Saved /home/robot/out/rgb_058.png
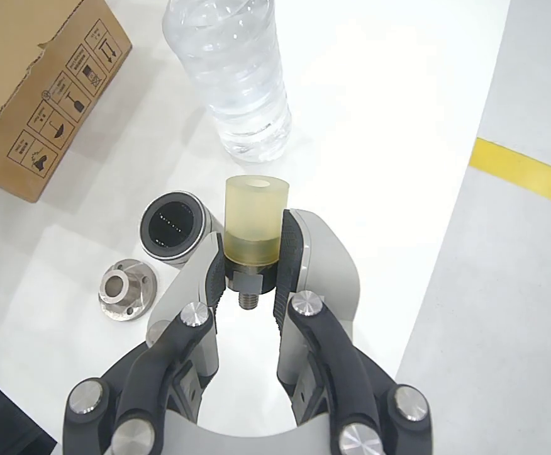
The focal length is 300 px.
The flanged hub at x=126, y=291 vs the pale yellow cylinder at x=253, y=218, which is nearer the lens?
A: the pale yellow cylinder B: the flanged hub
A
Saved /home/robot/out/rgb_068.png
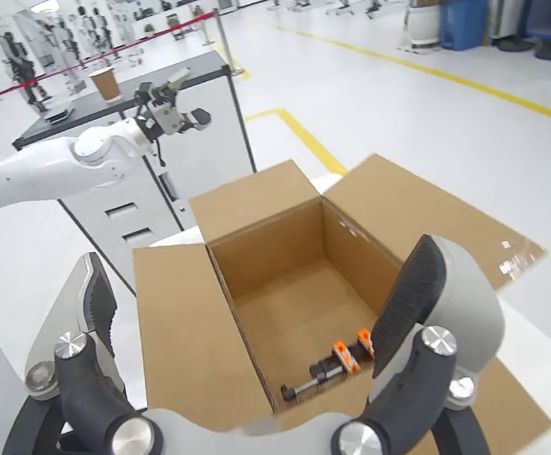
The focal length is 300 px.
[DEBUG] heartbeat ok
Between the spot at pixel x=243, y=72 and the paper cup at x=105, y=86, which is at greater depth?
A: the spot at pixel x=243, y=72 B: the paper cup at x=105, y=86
A
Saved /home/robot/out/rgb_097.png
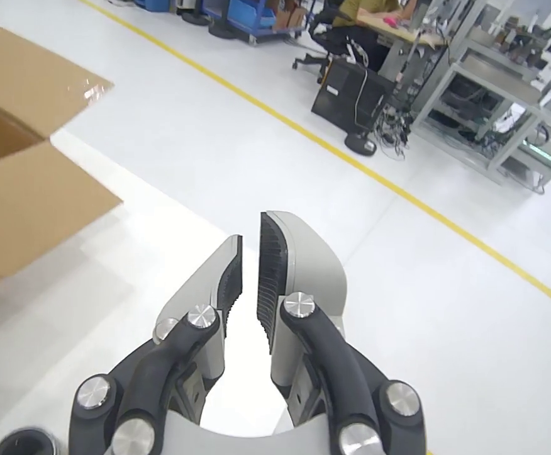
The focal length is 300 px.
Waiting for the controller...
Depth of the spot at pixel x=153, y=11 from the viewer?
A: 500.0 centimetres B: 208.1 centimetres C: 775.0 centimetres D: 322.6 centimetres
D
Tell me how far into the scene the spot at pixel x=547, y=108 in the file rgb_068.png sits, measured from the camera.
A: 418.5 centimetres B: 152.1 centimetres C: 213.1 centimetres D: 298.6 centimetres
C
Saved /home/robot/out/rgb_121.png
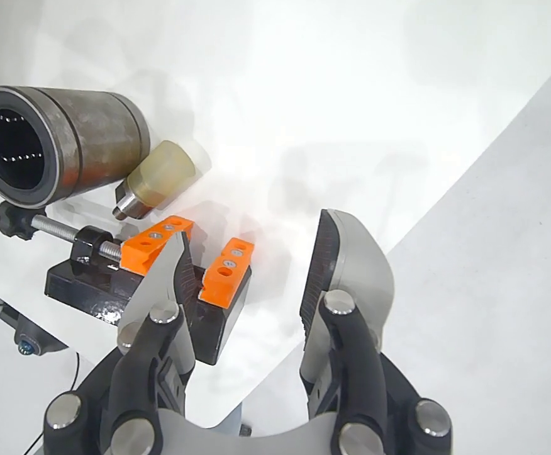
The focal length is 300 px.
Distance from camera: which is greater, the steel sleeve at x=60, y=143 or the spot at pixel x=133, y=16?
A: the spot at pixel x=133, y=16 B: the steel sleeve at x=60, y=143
A
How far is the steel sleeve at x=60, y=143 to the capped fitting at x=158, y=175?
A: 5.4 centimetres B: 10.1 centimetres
A
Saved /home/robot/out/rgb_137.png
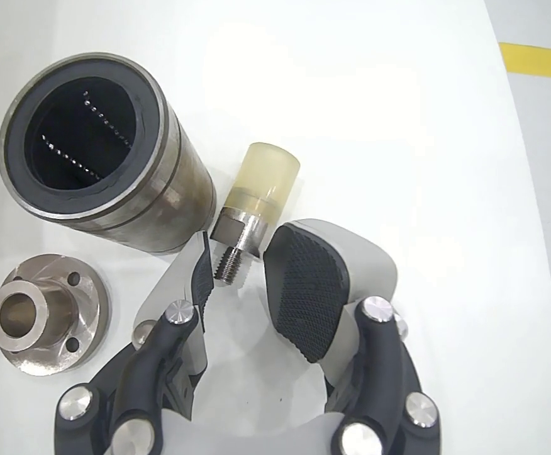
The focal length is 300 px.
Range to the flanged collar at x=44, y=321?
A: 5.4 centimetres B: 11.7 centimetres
B
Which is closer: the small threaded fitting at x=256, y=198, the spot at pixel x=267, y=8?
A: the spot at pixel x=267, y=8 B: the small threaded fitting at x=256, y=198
B
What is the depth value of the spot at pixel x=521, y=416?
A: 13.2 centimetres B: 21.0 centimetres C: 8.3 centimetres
A
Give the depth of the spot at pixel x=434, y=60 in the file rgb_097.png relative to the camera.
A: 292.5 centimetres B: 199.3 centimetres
A
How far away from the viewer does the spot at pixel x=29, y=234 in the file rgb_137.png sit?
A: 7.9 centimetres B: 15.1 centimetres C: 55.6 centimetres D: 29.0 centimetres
B
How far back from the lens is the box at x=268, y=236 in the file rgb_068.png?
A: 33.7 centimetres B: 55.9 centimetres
B
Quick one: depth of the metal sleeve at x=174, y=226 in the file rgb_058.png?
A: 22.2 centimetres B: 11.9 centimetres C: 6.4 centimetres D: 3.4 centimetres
A
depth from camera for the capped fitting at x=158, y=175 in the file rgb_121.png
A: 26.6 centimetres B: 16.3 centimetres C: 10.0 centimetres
B
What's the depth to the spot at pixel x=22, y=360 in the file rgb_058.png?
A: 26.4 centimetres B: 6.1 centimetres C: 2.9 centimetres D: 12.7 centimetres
A
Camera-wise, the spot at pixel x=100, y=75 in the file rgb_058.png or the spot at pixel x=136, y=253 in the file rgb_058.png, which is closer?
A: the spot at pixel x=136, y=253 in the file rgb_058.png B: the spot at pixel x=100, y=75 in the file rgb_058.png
A
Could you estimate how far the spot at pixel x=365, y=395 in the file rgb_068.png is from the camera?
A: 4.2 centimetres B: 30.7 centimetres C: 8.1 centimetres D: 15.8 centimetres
B
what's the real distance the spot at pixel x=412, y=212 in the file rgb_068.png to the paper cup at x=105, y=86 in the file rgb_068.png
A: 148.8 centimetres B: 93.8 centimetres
B
